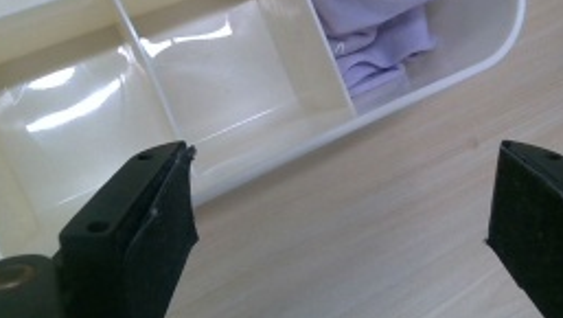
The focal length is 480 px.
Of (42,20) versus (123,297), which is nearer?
(123,297)

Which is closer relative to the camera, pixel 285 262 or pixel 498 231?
pixel 498 231

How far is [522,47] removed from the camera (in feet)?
0.80

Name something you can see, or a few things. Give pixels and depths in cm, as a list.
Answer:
- table [401, 242]: 22.5 cm

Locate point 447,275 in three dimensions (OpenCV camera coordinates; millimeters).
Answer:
(82, 57, 233)

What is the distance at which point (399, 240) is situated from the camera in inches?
8.83

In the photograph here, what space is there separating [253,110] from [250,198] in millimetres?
37

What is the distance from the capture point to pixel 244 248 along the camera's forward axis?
0.666 ft

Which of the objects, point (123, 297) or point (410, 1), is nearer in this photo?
point (123, 297)

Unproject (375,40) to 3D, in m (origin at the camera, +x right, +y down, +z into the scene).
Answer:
(0.037, -0.047, 0.186)

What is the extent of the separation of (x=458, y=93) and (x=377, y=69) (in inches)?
2.50

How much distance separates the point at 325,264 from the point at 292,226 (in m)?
0.02

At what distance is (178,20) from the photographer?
0.19m

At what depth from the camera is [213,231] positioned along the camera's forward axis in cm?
19.9

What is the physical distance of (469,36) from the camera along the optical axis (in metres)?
0.17

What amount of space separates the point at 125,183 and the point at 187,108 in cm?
11.4

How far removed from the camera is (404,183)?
0.735 ft

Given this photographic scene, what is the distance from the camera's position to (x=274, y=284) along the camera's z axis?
0.680 feet
